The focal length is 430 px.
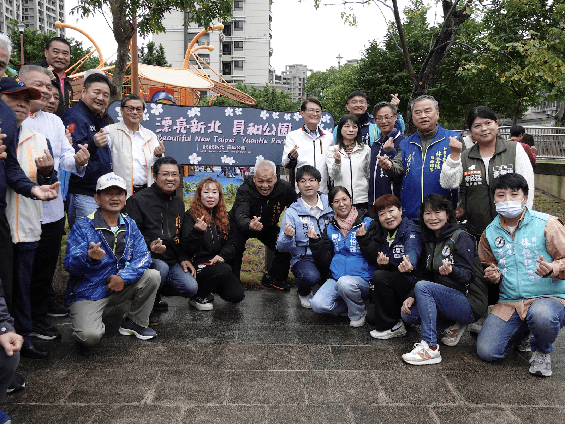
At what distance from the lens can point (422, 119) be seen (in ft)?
14.3

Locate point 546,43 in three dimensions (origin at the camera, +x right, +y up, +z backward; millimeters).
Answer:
(4314, 2760, -7020)

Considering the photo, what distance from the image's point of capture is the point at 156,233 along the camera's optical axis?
4.52 metres

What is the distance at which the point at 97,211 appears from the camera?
3.88 meters

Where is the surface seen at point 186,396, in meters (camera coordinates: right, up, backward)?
(-0.66, -1.27, -2.97)

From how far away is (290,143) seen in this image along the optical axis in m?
5.48

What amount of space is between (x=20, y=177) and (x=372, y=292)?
3.18 m

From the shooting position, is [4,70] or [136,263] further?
[136,263]

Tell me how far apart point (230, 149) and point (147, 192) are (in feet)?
5.42

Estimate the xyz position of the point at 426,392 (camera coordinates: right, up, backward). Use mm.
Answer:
(1024, -1288, -3069)

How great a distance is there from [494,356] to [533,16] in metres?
13.3

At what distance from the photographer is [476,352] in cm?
381

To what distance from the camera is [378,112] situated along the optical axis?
500 cm

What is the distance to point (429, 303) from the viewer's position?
3.70 metres

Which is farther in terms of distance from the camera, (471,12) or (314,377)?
(471,12)

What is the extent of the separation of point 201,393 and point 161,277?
164cm

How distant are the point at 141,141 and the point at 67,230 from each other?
356 centimetres

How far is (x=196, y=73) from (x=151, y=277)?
17040 millimetres

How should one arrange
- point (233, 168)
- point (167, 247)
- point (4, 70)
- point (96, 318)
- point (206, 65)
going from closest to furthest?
point (4, 70)
point (96, 318)
point (167, 247)
point (233, 168)
point (206, 65)

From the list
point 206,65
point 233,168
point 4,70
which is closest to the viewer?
point 4,70

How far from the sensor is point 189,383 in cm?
316

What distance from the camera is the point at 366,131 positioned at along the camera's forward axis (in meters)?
5.45

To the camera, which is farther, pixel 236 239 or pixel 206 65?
pixel 206 65
